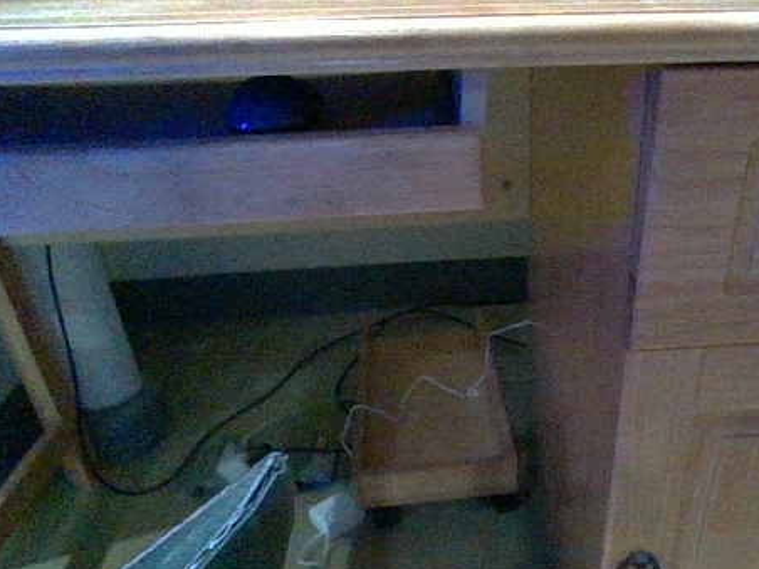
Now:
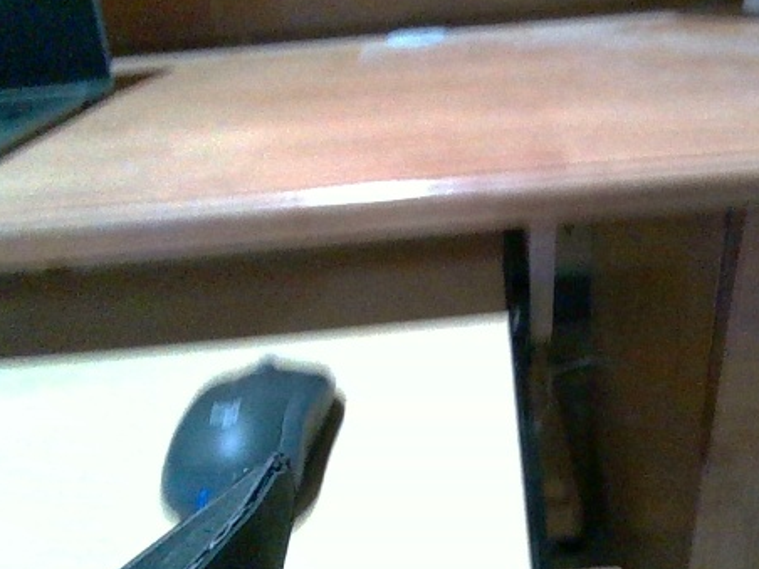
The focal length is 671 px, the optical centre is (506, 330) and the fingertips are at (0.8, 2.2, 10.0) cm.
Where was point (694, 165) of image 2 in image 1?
[613, 17]
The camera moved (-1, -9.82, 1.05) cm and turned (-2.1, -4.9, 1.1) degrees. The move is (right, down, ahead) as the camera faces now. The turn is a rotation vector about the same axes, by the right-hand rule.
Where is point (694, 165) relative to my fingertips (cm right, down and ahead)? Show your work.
Match in image 1: (613, 17)
Lens distortion: small
With the camera's turn undone = (613, 17) rotated by (2.1, 4.9, -1.1) degrees = (669, -22)
Shift in y = -22 - 165 = -187 px
Pixels from centre = -22 - 330 = -352 px
Depth = (focal length * move down - pixels from centre * move ahead) / shift = (671 * (-9.82) - (-352) * 1.05) / (-187) = (-6589.22 - (-369.6)) / (-187) = -6219.62 / (-187) = 33.3 cm
Right of the camera = (x - centre x) * depth / focal length = (694 - 506) * 33.3 / 671 = 9.3 cm
Down from the camera = (y - centre y) * depth / focal length = (165 - 330) * 33.3 / 671 = -8.2 cm
Offset = (right, down, depth) - fingertips = (9.3, -8.2, 33.3) - (0.8, 2.2, 10.0) = (8.5, -10.4, 23.3) cm
Would closing now pinch that exact spot? no
